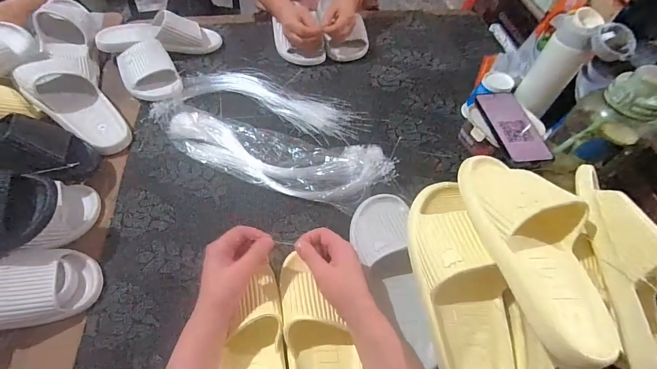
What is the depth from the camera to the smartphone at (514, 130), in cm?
60.6
